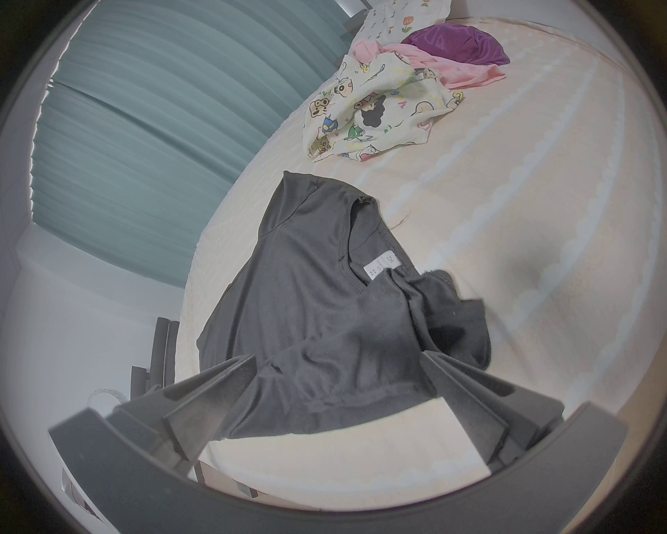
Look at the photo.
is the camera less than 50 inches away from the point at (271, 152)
yes
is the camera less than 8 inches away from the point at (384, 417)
yes
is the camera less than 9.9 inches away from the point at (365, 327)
yes
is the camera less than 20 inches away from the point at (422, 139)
yes
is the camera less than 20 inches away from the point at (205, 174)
no
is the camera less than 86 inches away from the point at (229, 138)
yes
